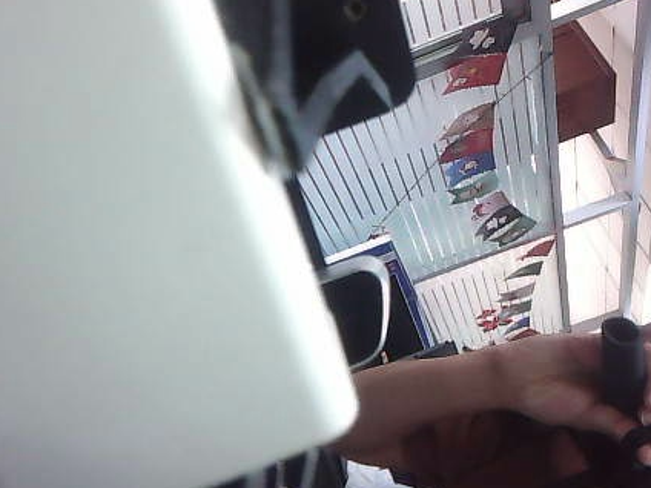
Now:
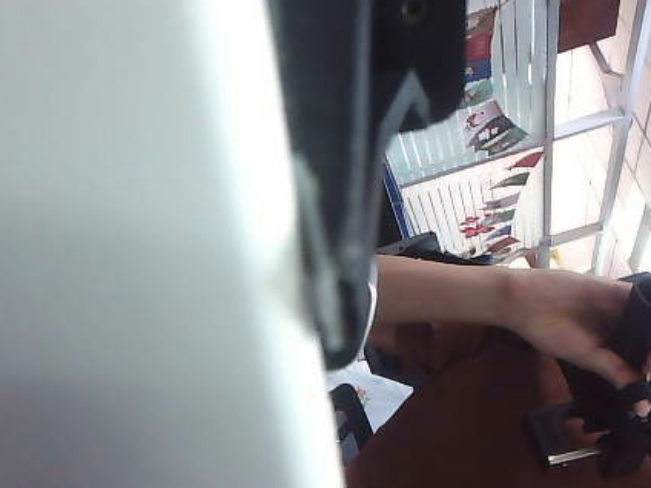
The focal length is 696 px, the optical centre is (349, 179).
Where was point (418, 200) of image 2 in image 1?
[432, 295]
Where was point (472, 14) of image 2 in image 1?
[471, 110]
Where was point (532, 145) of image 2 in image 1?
[542, 233]
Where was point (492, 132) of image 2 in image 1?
[500, 221]
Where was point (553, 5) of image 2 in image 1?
[549, 96]
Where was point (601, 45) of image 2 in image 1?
[601, 132]
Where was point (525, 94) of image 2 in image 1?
[531, 183]
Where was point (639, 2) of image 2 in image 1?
[634, 89]
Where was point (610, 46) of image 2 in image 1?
[611, 133]
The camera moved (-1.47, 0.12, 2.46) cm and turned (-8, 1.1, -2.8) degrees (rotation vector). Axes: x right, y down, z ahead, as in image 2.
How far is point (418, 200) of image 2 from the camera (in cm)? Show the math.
Same point in image 1: (432, 295)
Lens distortion: small
Without the rotation = (432, 295) rotated by (8, -1.1, 2.8) degrees = (414, 200)
Shift in x = 414 − 418 = -4 px, too small to triangulate
Estimated depth ≈ 307.7 cm
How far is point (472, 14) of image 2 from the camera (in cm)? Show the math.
Same point in image 1: (471, 110)
Lens distortion: small
Without the rotation = (471, 110) rotated by (8, -1.1, 2.8) degrees = (466, 16)
Shift in x = 466 − 472 = -6 px, too small to triangulate
Estimated depth ≈ 228.5 cm
